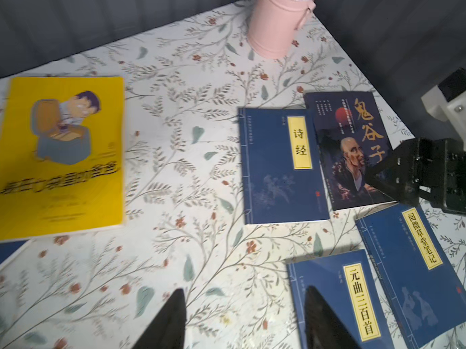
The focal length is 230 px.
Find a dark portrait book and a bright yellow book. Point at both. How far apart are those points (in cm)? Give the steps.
Dark portrait book: at (351, 131), depth ≈ 42.2 cm
Bright yellow book: at (56, 185), depth ≈ 28.4 cm
Difference across the image ≈ 43.9 cm
Depth difference = 42.2 − 28.4 = 13.8 cm
Total distance = √(difference across the image² + depth difference²) = √(43.9² + 13.8²) = 46.0 cm
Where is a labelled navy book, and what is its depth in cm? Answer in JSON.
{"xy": [430, 302], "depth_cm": 35.4}
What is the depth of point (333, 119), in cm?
42.3
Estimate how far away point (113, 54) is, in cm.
37.7
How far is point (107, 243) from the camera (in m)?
0.29
